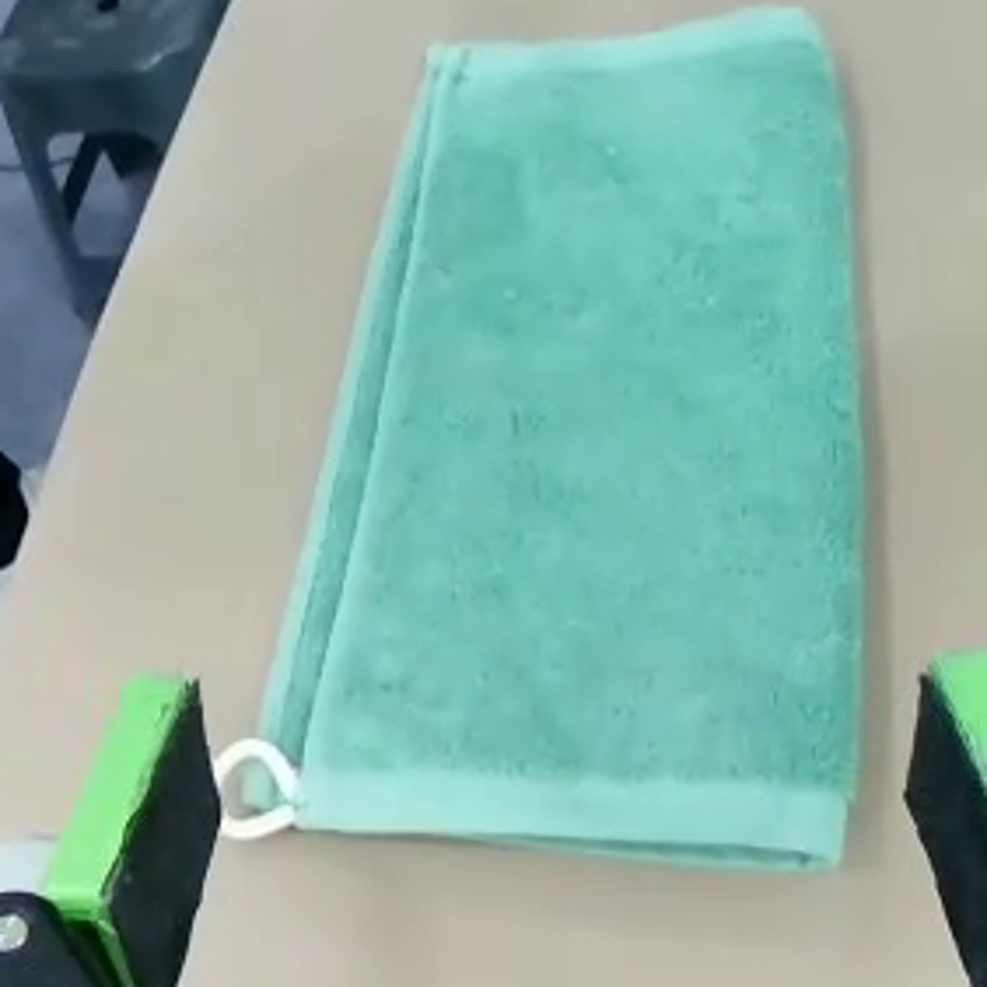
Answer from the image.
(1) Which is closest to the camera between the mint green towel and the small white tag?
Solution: the small white tag
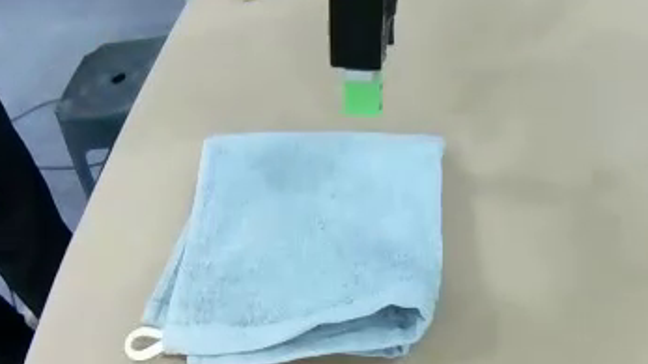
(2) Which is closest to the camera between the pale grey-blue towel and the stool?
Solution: the pale grey-blue towel
